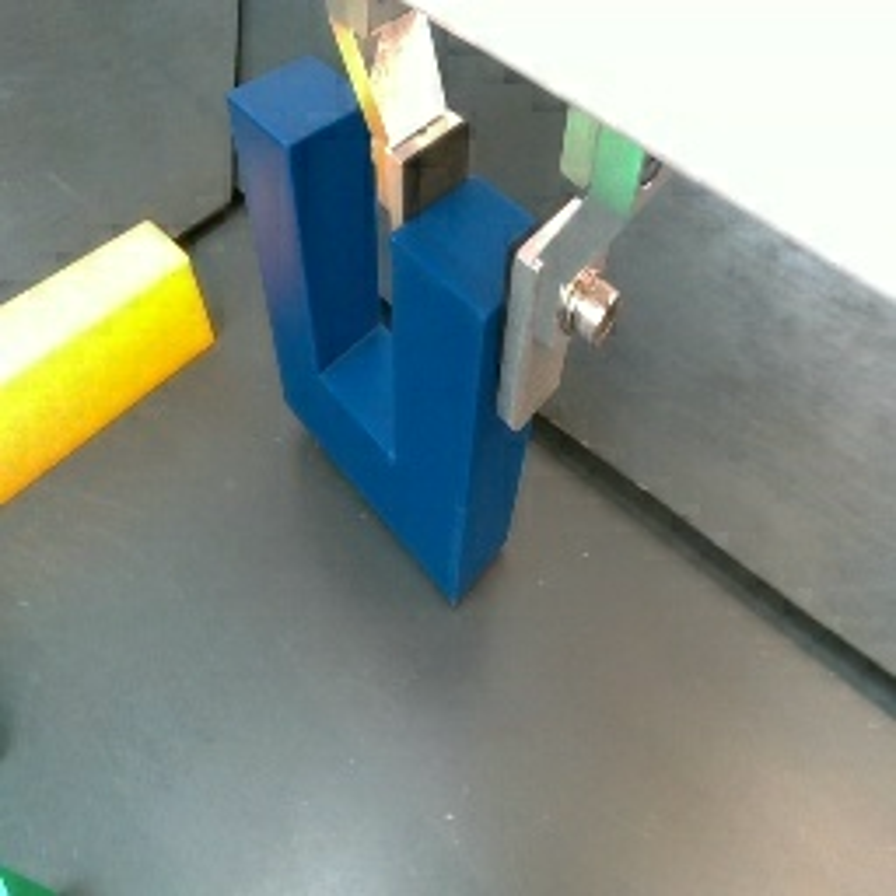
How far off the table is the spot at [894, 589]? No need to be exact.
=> Approximately 0.02 m
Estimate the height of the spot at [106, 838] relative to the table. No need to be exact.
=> Approximately 0.00 m
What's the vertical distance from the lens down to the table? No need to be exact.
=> Approximately 0.18 m
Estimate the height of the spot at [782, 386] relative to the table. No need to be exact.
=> Approximately 0.04 m
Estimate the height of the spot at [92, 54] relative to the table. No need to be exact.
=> Approximately 0.07 m
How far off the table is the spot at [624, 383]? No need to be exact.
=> Approximately 0.03 m
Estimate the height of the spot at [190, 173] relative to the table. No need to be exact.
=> Approximately 0.02 m
